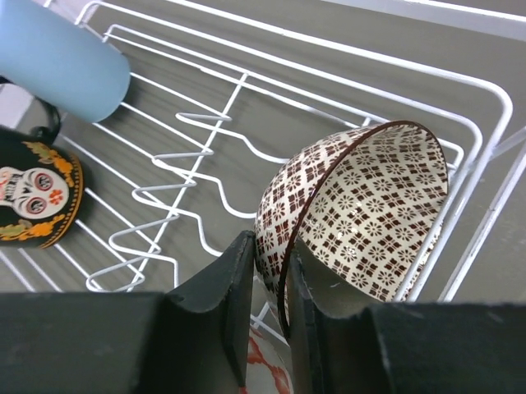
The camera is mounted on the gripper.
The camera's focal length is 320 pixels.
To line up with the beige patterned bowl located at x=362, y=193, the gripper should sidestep right.
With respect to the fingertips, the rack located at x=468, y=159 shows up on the right side of the frame.
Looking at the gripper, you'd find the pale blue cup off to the left in this shot.
